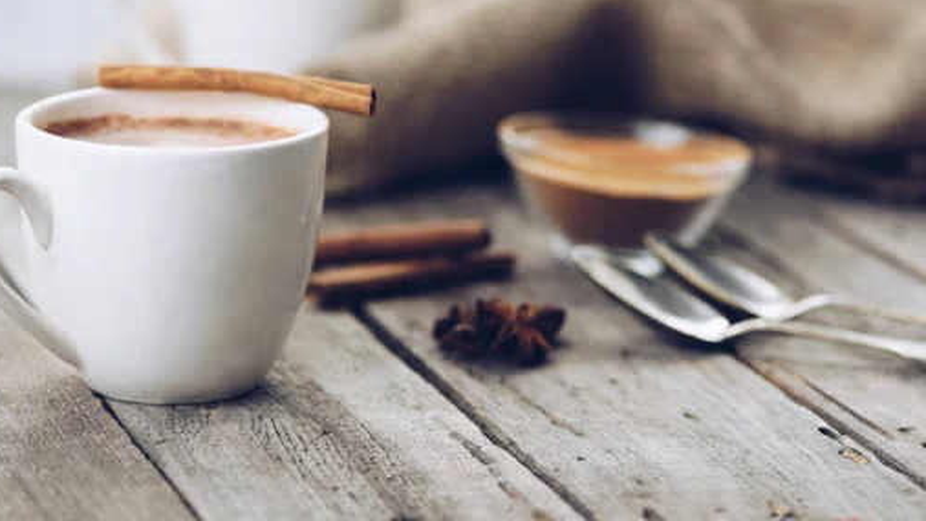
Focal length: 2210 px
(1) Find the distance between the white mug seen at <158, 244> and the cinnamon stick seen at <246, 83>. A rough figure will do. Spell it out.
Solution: Seven centimetres.
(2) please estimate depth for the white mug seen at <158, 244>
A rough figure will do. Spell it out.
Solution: Fifty-eight centimetres.
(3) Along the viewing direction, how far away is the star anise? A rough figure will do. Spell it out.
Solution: Sixty-five centimetres.
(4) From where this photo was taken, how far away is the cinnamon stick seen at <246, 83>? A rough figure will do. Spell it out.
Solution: Sixty-three centimetres.
